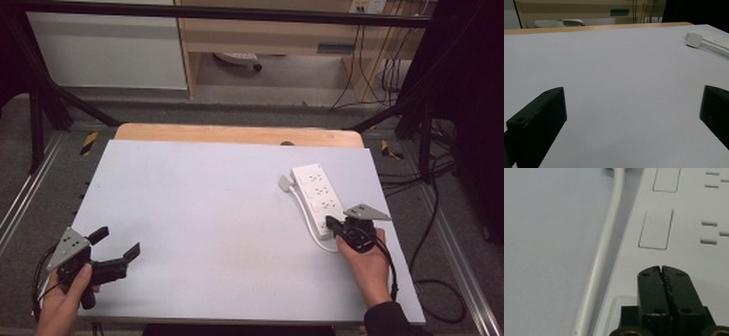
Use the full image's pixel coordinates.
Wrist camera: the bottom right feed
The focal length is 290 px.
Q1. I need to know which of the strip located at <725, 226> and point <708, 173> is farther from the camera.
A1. Point <708, 173>

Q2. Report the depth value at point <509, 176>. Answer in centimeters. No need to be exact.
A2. Around 23 centimeters

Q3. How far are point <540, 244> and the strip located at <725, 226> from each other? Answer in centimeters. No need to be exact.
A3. Around 11 centimeters

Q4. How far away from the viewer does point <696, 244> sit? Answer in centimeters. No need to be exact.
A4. Around 14 centimeters

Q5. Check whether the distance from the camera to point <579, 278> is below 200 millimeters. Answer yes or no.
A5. Yes

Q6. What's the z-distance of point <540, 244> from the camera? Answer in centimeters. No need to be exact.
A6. Around 18 centimeters

